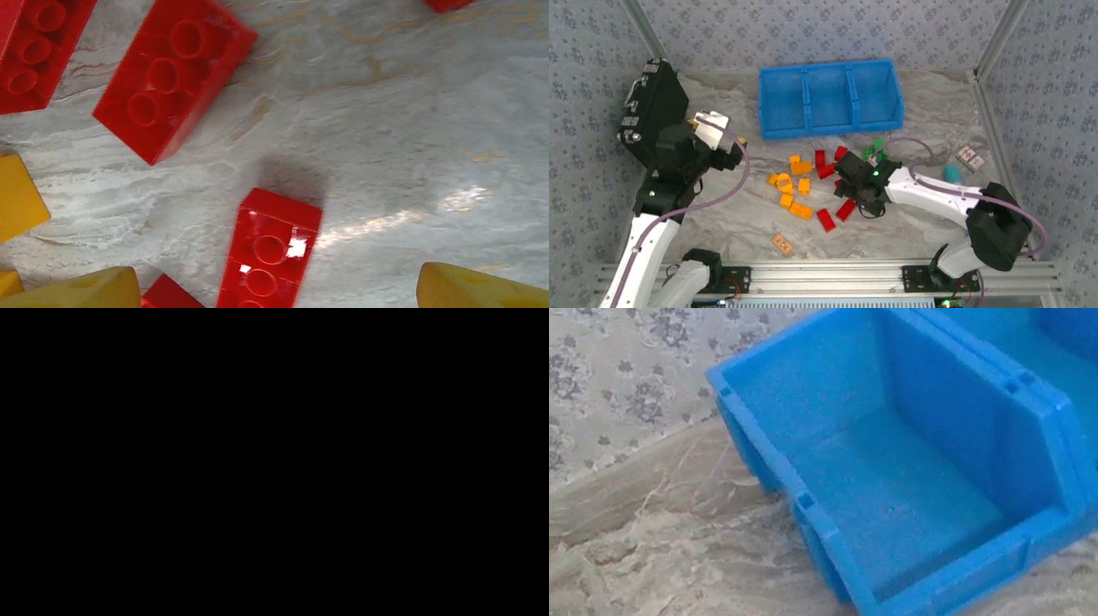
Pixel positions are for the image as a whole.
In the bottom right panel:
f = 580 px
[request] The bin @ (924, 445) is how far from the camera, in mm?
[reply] Around 486 mm.
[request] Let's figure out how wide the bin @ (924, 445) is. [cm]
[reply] Around 16.5 cm.
